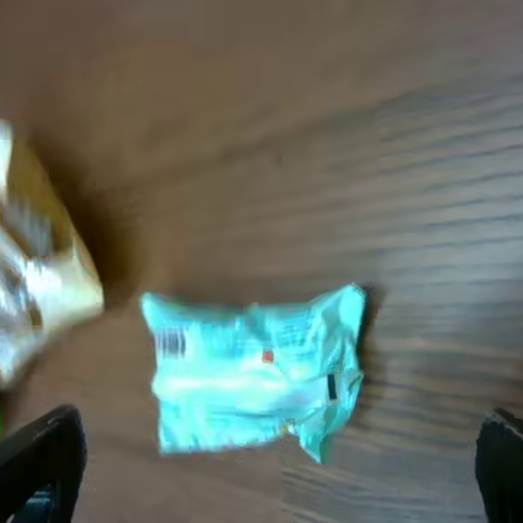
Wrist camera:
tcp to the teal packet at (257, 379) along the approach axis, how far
Approximately 9.8 cm.
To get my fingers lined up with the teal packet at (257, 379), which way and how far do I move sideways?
0.9 cm to the left.
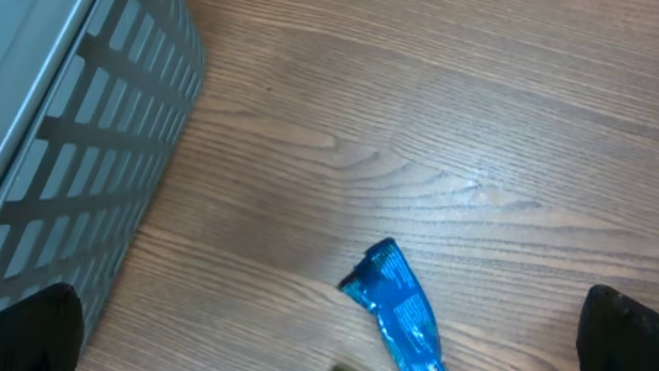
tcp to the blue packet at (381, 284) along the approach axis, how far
Approximately 22.4 cm.
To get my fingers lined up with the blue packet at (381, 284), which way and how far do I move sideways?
4.8 cm to the right.
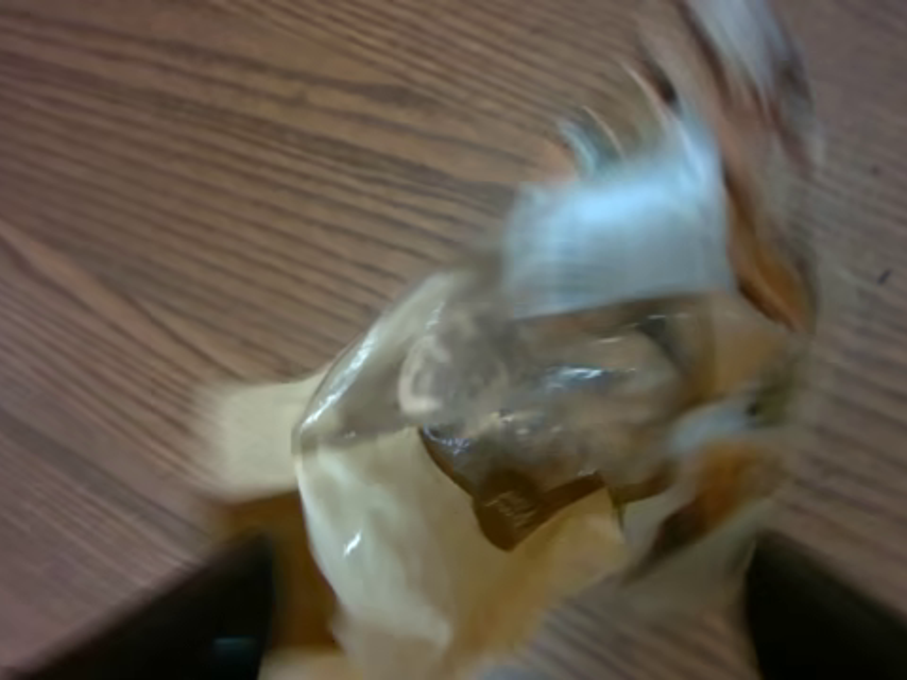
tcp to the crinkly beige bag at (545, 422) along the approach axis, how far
Approximately 9.8 cm.
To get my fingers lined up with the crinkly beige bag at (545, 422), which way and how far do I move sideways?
1.1 cm to the right.
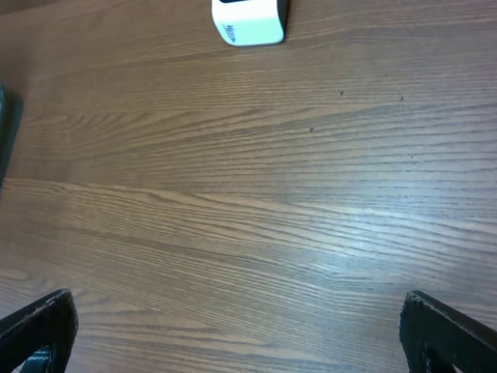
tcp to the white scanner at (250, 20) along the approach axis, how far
Approximately 39.6 cm.
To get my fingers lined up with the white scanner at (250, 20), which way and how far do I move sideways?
1.5 cm to the right.
